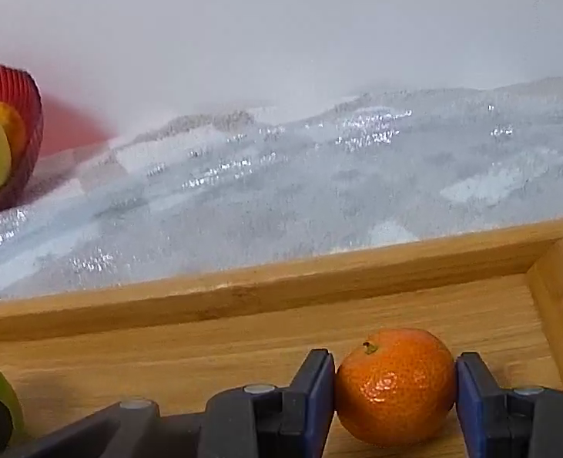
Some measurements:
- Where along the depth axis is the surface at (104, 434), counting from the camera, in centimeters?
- 8.8 cm
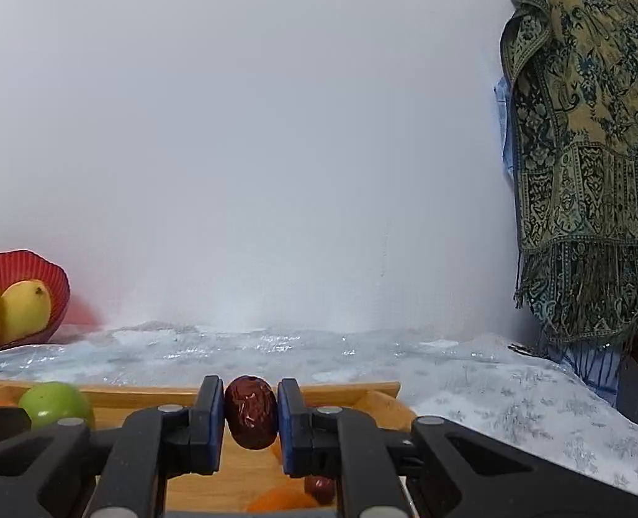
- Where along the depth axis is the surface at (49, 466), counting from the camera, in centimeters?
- 6.2 cm
